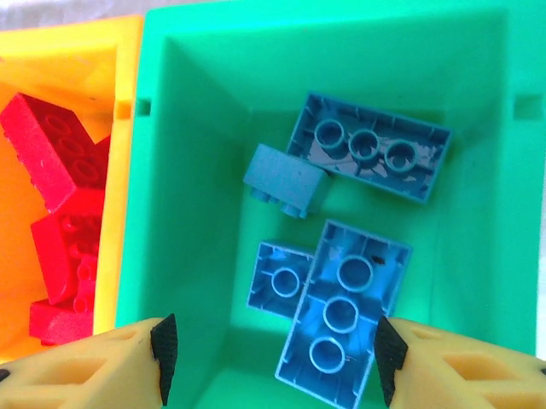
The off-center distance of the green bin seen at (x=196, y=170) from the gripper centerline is 0.033 m left.
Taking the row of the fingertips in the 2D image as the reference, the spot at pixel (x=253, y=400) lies below it.
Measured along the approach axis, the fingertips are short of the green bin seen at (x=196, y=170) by 0.067 m.
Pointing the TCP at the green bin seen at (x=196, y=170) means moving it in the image up.
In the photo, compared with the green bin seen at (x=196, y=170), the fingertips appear lower.
